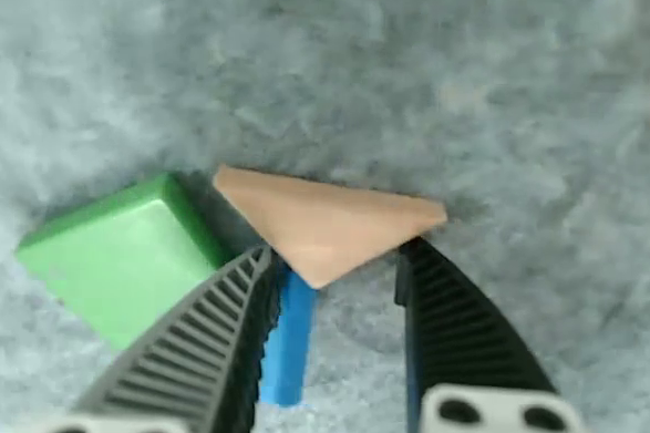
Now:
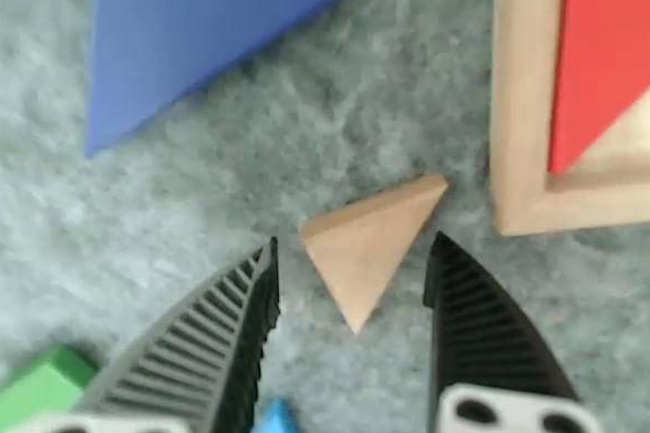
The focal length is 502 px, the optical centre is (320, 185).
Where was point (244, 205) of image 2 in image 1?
[376, 59]
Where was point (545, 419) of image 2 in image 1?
on the gripper
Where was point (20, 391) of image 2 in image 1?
[42, 258]
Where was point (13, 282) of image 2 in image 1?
[46, 118]
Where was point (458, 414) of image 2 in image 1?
on the gripper
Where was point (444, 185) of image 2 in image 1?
moved
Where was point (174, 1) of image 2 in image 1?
out of view
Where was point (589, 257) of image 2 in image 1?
out of view
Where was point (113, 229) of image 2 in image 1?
[198, 65]
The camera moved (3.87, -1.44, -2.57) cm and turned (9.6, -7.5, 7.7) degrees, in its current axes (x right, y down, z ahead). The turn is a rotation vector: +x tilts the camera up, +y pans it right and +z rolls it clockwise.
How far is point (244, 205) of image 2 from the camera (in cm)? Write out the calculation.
In image 1: (376, 59)
Lens distortion: small
Without the rotation = (376, 59) rotated by (-9.6, 7.5, -7.7) degrees = (429, 133)
Shift in x = 429 − 244 = 185 px
Pixels from centre = 429 − 320 = 109 px
Depth = (focal length × move right − pixels from centre × move ahead) ÷ shift = (502 × 3.87 − 109 × (-2.57)) ÷ 185 = (1942.74 − (-280.13)) ÷ 185 = 2222.87 ÷ 185 = 12.0 cm
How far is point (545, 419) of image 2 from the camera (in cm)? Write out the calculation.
In image 1: it moves with the camera, so can't triangulate
Depth ≈ 7.1 cm
